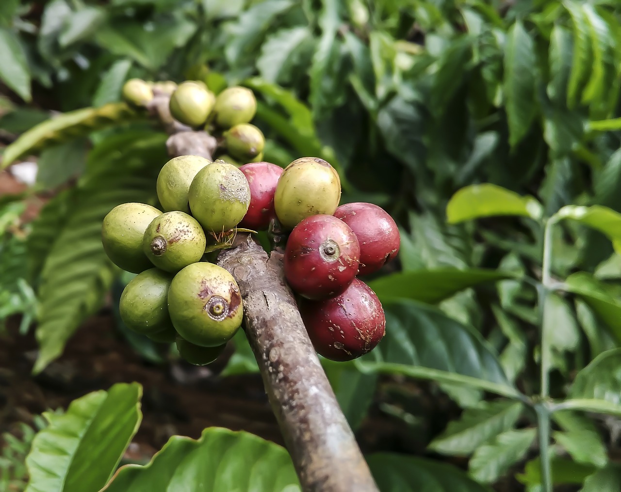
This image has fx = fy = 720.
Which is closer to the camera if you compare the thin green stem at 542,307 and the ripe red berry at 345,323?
the ripe red berry
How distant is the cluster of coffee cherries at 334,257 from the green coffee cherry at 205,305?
roughly 2.2 centimetres
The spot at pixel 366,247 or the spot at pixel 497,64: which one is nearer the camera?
the spot at pixel 366,247
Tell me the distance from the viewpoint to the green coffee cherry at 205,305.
roughly 11.5 centimetres
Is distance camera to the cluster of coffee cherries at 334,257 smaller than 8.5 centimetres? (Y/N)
N
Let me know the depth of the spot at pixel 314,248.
roughly 11.8 centimetres
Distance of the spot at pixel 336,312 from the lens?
roughly 12.5 centimetres
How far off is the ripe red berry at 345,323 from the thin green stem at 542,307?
roughly 11.6 centimetres
